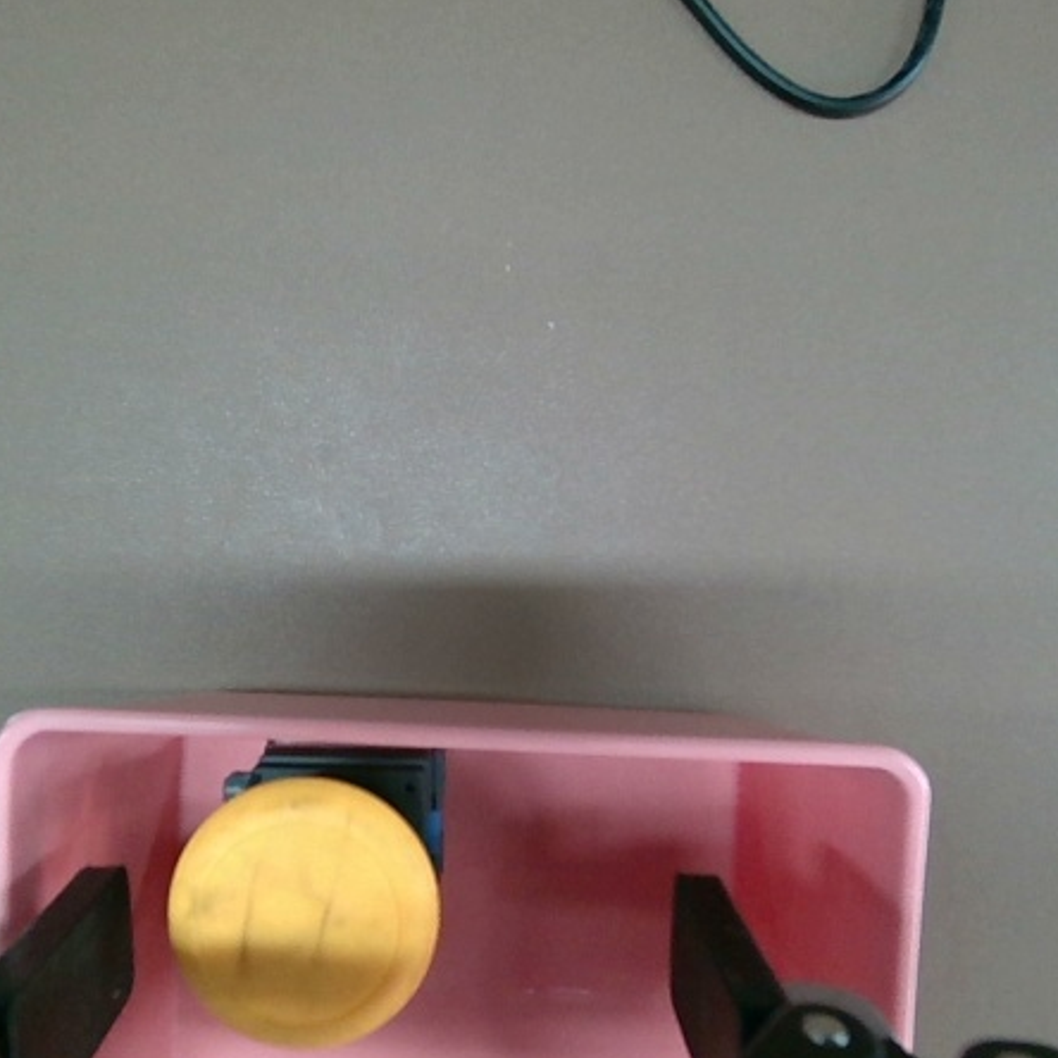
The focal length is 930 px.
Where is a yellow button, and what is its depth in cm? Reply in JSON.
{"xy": [303, 897], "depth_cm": 12.7}
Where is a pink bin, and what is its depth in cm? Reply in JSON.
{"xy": [542, 1023], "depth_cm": 20.9}
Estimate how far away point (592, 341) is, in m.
0.210
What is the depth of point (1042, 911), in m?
0.212
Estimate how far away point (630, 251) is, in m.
0.210
